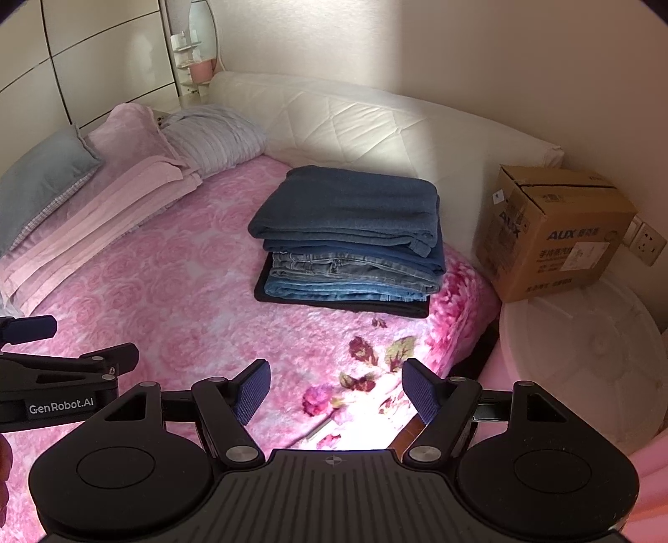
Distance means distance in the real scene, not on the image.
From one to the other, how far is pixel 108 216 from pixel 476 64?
1.10m

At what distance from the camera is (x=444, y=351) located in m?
0.61

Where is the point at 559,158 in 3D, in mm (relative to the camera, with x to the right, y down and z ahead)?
(511, -287, 500)

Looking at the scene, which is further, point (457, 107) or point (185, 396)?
point (457, 107)

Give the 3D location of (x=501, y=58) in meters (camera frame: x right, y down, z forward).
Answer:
(0.409, -0.541, 0.492)

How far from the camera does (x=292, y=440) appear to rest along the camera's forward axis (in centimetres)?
46.2

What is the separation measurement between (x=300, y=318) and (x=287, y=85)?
83.8cm

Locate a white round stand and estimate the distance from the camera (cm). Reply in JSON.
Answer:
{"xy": [584, 355], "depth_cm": 44.4}

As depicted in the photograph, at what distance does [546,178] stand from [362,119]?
519 millimetres

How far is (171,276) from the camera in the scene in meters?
0.74

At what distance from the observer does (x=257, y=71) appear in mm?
1128

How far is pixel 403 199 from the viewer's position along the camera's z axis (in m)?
0.51

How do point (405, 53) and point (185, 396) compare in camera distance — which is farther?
point (405, 53)

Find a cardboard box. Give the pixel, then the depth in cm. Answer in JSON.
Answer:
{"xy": [555, 238], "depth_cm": 43.6}

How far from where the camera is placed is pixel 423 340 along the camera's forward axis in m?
0.56

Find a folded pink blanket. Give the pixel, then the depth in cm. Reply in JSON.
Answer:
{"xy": [92, 234], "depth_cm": 75.3}

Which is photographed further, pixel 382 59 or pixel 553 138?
pixel 382 59

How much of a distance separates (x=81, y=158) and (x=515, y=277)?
122.1cm

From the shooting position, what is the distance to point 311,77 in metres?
0.92

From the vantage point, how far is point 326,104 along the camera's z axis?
0.83 metres
